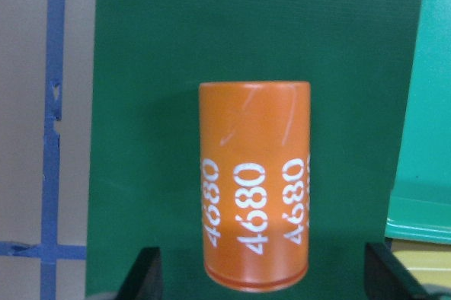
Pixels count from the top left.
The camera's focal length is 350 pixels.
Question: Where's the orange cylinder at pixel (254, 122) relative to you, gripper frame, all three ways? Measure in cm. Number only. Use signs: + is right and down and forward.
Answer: (-0.5, -6.3, -2.8)

